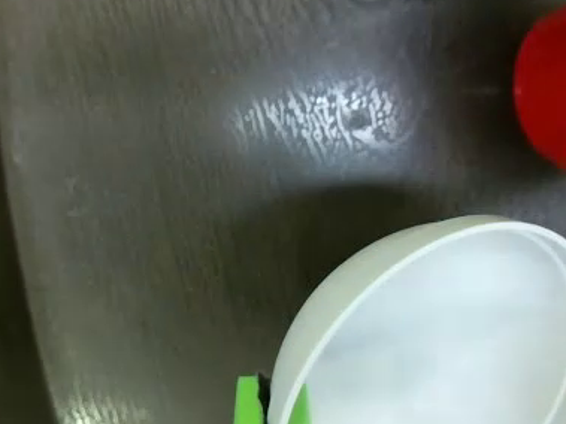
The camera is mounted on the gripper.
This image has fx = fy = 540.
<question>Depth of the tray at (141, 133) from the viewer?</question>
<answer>The camera is 17.3 cm from the tray at (141, 133).</answer>
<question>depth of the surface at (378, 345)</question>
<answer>I'd say 16.7 cm.</answer>
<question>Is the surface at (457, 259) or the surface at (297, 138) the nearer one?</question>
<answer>Pretty sure it's the surface at (457, 259).</answer>
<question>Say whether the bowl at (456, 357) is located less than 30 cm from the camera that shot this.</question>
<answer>yep</answer>
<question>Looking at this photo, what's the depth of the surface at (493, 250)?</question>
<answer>About 15.8 cm.</answer>
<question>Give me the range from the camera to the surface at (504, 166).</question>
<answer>About 20.3 cm from the camera.</answer>
